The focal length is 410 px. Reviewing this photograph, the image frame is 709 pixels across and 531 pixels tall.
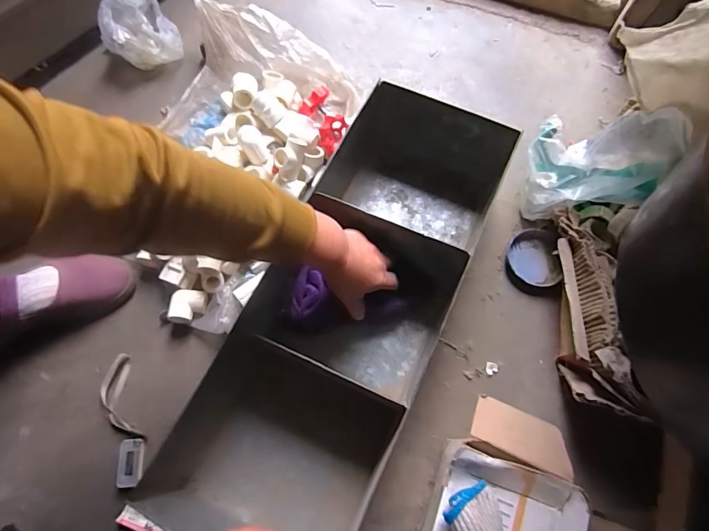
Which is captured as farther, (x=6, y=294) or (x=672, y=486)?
(x=6, y=294)

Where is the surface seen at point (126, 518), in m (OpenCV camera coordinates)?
(-0.260, 0.289, 0.469)

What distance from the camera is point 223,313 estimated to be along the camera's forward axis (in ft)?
1.740

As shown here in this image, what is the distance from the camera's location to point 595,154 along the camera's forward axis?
0.542 metres

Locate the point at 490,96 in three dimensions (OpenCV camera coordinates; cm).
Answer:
(22.5, -27.9, 68.0)

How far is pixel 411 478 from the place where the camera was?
483 mm

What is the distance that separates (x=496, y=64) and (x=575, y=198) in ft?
1.044

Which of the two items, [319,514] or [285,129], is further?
[285,129]

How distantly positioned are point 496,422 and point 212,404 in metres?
0.330

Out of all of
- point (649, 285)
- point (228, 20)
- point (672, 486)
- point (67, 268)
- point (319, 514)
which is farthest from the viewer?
point (228, 20)

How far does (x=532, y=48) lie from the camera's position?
2.377 ft

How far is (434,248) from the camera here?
47.2 cm

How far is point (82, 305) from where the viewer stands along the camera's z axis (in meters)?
0.568

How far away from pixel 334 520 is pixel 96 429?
0.309 metres

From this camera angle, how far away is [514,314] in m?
0.559

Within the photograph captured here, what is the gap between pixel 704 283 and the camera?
320mm

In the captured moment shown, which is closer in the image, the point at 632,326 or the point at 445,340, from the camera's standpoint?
the point at 632,326

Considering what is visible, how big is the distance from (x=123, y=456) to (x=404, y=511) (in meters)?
0.339

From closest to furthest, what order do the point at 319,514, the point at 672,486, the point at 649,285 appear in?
the point at 672,486 < the point at 649,285 < the point at 319,514

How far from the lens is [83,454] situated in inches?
19.45

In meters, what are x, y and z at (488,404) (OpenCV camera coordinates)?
(0.145, 0.150, 0.442)

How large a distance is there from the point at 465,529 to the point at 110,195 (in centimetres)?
37.8

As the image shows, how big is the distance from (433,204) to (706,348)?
14.80 inches
